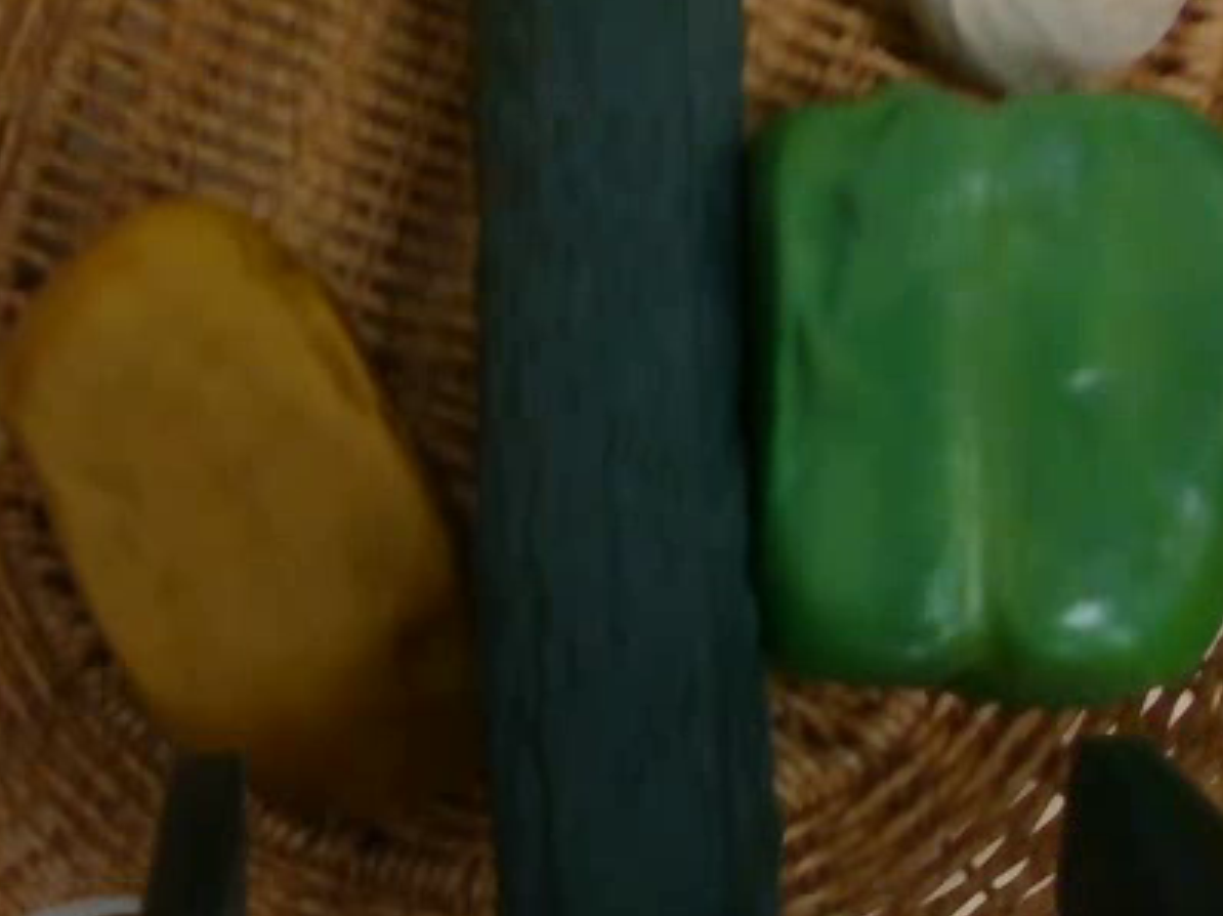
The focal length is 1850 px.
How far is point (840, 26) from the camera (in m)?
0.301
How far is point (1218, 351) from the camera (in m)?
0.229
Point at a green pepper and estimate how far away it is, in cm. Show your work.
Position in the image: (1015, 296)
Edge pixels: (1014, 102), (1014, 699)
Span in the image = 699 − 102 = 597 px
Actual span ≈ 7.5 cm
Distance from the camera = focal length × actual span ÷ span in the image = 1850 × 7.5 ÷ 597 = 23.2 cm
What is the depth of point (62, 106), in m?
0.299
